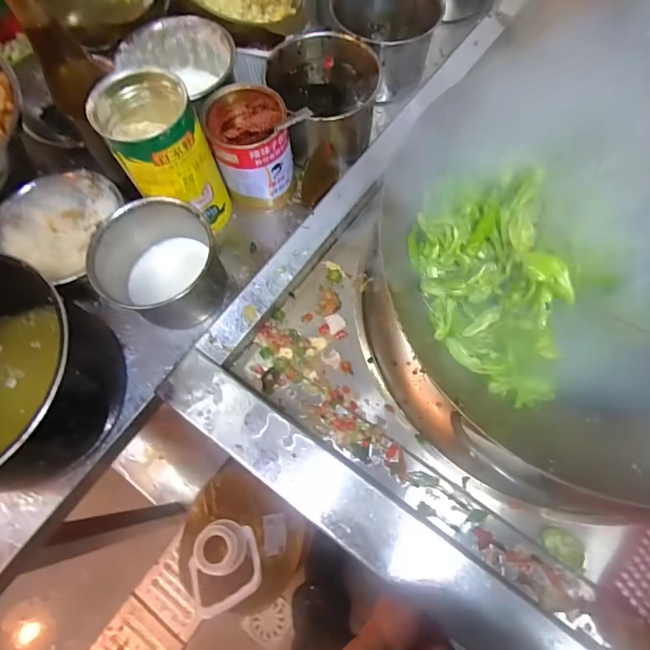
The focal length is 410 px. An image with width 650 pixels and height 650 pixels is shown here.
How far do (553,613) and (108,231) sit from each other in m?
0.656

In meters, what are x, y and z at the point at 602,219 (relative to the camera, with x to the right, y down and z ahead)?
(0.362, -0.138, 0.529)

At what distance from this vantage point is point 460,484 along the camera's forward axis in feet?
1.610

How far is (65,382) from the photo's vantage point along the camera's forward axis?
0.383 m

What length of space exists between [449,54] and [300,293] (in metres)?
0.472

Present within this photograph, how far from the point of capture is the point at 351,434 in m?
0.513

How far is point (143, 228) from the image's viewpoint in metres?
0.510

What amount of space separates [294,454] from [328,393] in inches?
3.85

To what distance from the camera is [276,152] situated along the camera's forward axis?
495mm

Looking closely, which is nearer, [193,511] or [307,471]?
[307,471]

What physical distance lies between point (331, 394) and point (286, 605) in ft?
2.873

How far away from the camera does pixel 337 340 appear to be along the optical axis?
1.823ft

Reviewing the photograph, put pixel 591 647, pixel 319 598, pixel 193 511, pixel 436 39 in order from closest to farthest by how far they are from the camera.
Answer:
1. pixel 591 647
2. pixel 436 39
3. pixel 193 511
4. pixel 319 598

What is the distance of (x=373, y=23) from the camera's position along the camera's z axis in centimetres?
62.1

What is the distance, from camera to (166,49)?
573 millimetres

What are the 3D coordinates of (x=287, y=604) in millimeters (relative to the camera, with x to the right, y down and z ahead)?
(-99, 745, 1099)

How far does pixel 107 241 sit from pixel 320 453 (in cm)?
35.0

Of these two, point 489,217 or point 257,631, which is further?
point 257,631

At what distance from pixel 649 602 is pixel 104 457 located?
643 millimetres

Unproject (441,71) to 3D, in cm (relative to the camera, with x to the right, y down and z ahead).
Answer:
(19.0, -41.1, 66.0)

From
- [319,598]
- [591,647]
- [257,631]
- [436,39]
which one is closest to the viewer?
[591,647]

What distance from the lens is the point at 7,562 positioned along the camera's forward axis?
456mm

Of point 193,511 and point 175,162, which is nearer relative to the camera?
point 175,162
